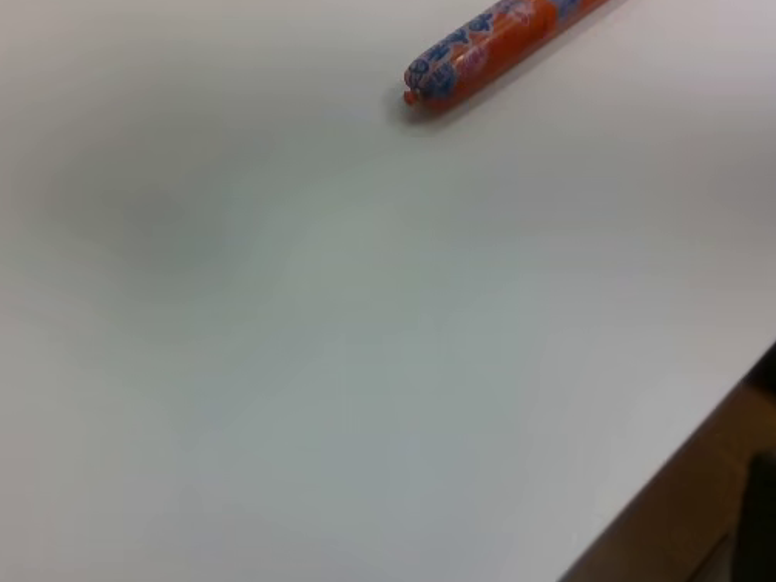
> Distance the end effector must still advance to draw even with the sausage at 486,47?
36.3 cm forward.
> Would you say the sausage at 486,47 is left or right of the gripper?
That's right.
